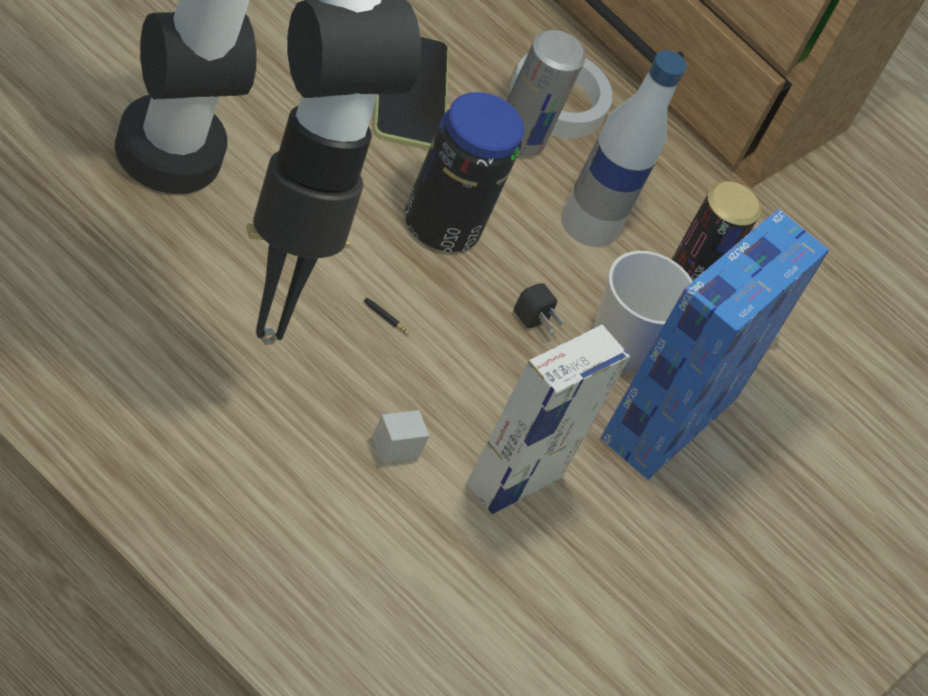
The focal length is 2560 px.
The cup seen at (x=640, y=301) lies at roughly 2.41 m from the camera.
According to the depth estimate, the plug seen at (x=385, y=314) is 2.35 m from the camera.
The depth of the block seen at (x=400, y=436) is 2.23 m.
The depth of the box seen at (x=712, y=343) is 2.19 m.
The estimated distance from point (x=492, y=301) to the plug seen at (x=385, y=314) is 0.11 m.
